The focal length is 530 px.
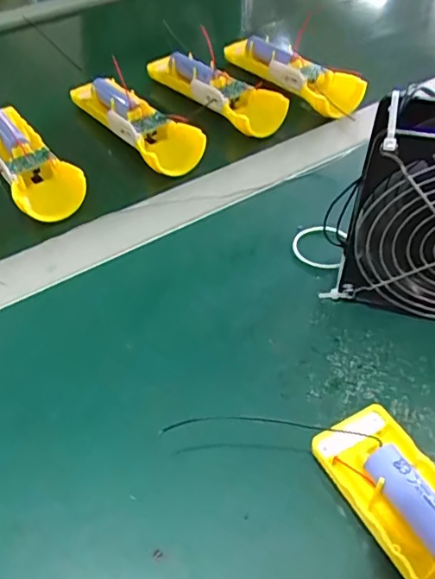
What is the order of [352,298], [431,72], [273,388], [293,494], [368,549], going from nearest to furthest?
1. [368,549]
2. [293,494]
3. [273,388]
4. [352,298]
5. [431,72]

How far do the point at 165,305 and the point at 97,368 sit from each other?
0.193ft

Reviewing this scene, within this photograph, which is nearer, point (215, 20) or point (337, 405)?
point (337, 405)

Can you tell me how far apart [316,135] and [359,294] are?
189mm

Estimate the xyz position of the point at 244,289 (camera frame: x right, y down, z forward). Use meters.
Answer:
(0.018, 0.000, 0.350)

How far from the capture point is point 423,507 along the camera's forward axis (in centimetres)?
22.8

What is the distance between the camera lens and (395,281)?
1.023ft

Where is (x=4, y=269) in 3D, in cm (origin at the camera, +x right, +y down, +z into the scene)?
(-14.3, -1.3, 35.8)

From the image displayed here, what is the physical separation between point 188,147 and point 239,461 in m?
0.261

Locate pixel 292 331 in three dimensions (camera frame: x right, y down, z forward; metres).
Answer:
(0.046, 0.026, 0.325)

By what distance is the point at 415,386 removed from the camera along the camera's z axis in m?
0.299

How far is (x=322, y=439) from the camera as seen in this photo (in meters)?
0.266

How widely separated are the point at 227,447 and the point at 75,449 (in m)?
0.079

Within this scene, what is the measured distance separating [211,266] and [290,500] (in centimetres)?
15.9

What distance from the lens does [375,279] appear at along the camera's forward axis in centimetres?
31.4

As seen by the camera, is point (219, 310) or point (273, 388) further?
point (219, 310)

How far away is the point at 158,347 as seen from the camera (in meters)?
0.324

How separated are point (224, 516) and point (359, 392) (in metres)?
0.098

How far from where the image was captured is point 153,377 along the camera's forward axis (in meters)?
0.310

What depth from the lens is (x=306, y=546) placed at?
26.1 cm

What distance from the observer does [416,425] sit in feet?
0.935

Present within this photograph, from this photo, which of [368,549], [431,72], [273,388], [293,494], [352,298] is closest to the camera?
[368,549]

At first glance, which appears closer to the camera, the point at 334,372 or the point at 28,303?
the point at 334,372
